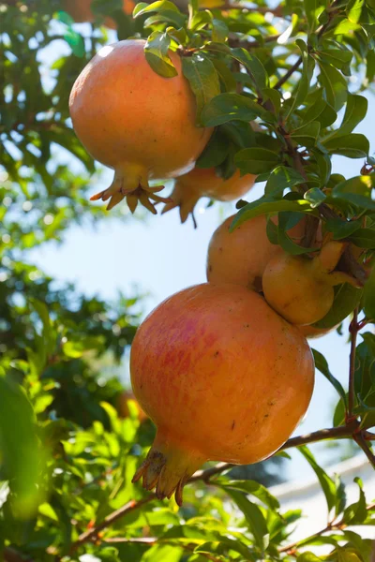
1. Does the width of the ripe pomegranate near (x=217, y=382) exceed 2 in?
yep
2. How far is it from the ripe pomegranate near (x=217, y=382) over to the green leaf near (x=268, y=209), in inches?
3.5
